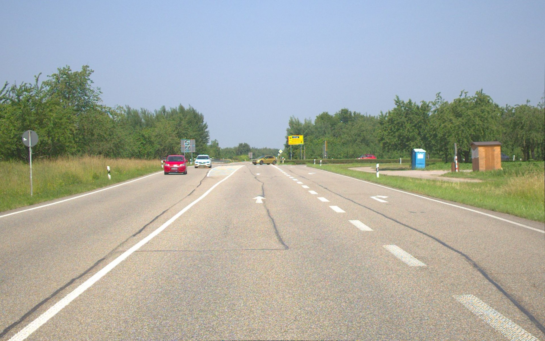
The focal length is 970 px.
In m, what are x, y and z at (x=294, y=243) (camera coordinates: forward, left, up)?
(17.07, -0.41, -1.34)

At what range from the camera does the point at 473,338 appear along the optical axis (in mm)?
8289

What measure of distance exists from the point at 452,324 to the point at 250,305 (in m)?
2.27

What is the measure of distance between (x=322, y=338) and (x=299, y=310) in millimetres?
1460

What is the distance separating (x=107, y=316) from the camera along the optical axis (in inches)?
372

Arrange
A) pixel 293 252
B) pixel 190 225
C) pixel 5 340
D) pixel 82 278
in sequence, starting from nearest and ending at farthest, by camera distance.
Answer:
pixel 5 340 → pixel 82 278 → pixel 293 252 → pixel 190 225

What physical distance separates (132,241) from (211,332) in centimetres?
913

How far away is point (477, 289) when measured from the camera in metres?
11.3

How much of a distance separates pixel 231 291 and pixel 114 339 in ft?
9.98

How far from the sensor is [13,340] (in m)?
8.31

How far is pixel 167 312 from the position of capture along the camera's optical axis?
970cm

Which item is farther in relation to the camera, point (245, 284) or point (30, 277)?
point (30, 277)

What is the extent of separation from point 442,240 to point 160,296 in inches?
316

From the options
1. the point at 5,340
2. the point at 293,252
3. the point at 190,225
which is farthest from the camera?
the point at 190,225

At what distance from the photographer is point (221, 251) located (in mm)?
15827

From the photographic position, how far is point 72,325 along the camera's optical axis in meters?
8.92

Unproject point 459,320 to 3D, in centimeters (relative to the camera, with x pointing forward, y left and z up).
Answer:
(916, -178, -143)

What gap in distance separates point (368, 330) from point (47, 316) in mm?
3118

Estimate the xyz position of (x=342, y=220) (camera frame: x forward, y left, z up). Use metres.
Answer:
(22.88, -1.69, -1.25)

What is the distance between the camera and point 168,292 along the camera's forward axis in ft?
36.4

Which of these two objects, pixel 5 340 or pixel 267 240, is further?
pixel 267 240

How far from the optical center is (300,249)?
1610 cm

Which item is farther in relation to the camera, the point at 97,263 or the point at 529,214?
the point at 529,214
